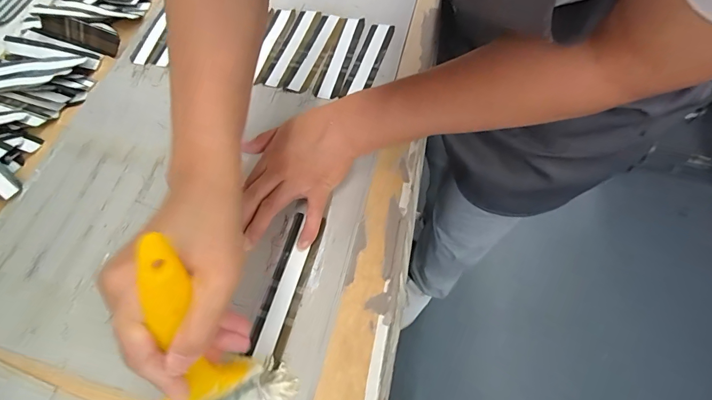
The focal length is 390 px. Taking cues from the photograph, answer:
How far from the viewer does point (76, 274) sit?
344 mm

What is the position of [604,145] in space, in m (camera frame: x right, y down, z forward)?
(0.272, -0.061, 0.453)

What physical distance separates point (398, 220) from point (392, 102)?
0.367 feet

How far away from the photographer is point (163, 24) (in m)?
0.507

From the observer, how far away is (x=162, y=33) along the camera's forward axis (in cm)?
50.3

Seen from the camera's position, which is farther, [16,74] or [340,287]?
[16,74]

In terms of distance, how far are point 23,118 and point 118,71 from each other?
121 millimetres

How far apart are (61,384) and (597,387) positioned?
1.522 meters

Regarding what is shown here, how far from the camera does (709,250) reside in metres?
1.288

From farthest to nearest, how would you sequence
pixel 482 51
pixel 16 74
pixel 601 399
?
pixel 601 399 > pixel 16 74 > pixel 482 51

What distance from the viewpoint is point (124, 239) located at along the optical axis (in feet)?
1.182

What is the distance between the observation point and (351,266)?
0.351 m

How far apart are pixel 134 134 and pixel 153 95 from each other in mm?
60

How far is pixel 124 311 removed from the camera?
187 millimetres

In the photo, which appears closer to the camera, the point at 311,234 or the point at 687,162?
the point at 311,234

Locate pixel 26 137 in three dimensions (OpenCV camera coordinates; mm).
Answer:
(-385, -72, 421)

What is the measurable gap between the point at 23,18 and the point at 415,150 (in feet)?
1.948

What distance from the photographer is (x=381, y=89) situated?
327 millimetres

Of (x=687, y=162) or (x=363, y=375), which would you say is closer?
(x=363, y=375)

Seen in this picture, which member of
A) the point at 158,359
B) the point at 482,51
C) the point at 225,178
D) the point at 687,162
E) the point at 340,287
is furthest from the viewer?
the point at 687,162

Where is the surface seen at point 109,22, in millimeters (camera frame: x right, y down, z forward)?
(-345, -248, 506)

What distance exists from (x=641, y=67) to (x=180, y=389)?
0.326 metres

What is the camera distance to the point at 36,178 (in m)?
0.397
